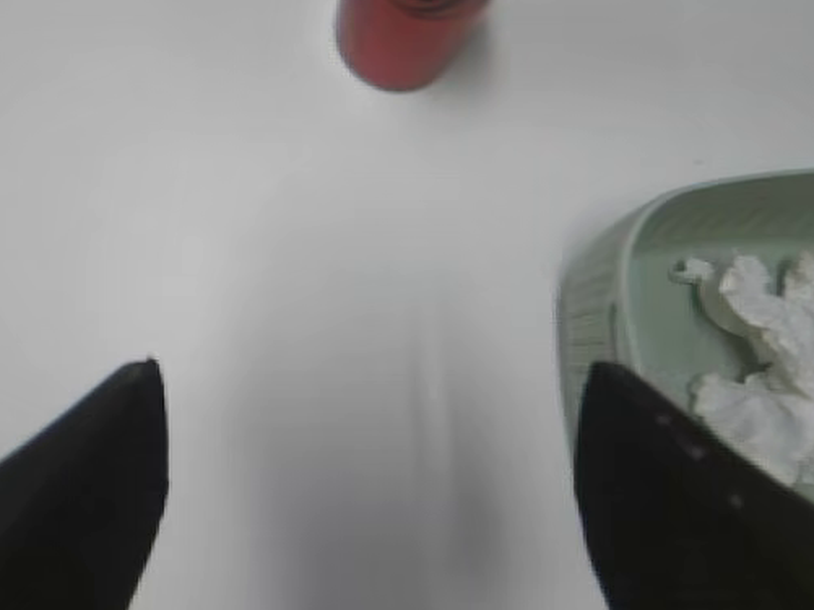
the waste paper at 793,363 side relative to gripper (left/right):
Right
axial distance tip to the waste paper at 793,363:
8.4 inches
